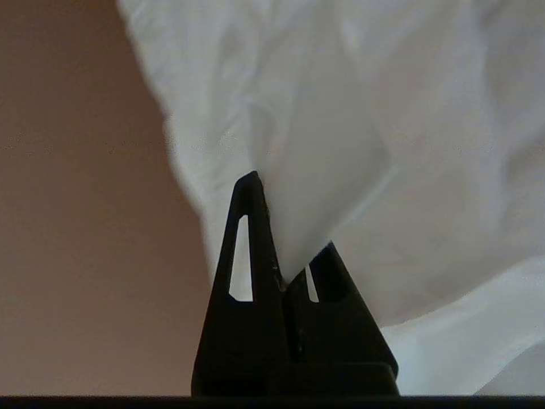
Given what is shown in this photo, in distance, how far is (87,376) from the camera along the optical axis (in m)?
1.055

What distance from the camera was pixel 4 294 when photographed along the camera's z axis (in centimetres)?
95.7

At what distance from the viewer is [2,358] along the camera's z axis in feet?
3.118

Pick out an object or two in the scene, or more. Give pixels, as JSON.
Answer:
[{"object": "duvet", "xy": [335, 113]}]

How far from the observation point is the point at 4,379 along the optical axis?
37.40 inches

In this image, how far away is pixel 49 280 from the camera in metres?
1.014

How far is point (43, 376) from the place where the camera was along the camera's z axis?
0.998 metres
